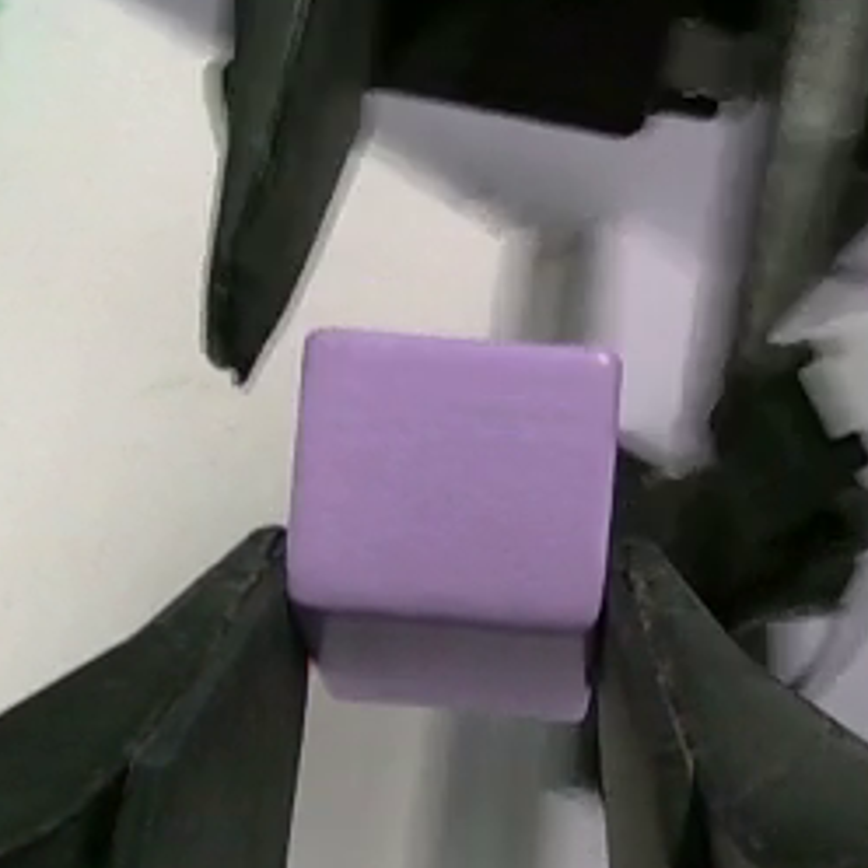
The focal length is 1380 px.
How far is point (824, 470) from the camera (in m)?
0.504
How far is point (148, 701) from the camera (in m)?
0.095
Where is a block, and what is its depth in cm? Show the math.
Position in the image: (453, 463)
Edges: (436, 702), (465, 339)
Size in pixels = √((465 − 436)² + (702 − 339)²) = 364 px
Physical size ≈ 3.8 cm
Distance from the camera = focal length × physical size ÷ size in pixels = 1380 × 3.8 ÷ 364 = 14.4 cm
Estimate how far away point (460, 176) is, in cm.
72.2
